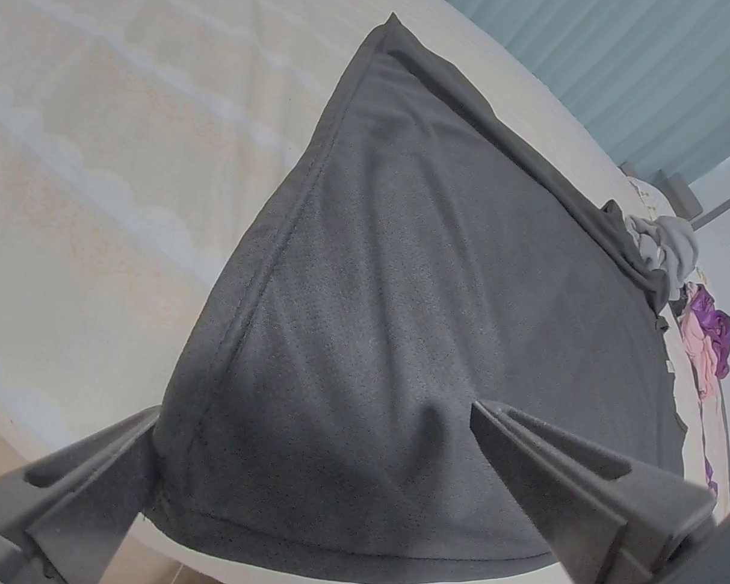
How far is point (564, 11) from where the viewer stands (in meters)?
0.922

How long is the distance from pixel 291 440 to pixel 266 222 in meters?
0.083

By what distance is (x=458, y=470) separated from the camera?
12.1cm

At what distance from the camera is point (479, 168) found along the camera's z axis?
9.25 inches

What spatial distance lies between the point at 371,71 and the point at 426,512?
0.925 feet

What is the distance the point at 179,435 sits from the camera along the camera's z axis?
0.078 m

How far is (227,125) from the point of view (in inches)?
5.15

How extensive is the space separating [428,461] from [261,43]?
0.879ft

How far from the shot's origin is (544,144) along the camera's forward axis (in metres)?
0.435

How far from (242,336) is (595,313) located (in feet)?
1.013

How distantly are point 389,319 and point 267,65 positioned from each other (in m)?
0.177

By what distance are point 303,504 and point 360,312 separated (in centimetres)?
7.3

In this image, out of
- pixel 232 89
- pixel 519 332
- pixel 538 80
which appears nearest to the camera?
pixel 232 89

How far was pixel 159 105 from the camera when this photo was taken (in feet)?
0.372

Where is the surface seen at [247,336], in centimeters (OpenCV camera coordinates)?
(-4.0, 1.6, 10.2)

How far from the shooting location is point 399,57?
25.5 centimetres

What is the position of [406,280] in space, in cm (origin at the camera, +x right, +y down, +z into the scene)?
(2.0, -0.5, 14.8)

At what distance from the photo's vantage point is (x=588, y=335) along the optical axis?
0.791ft

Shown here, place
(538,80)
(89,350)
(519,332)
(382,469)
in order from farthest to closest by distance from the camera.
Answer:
(538,80)
(519,332)
(382,469)
(89,350)

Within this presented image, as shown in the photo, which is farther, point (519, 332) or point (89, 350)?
point (519, 332)

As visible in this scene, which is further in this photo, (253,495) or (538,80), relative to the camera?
(538,80)

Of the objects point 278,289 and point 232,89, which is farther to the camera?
point 232,89

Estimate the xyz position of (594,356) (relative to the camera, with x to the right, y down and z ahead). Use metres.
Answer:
(0.194, 0.058, 0.234)
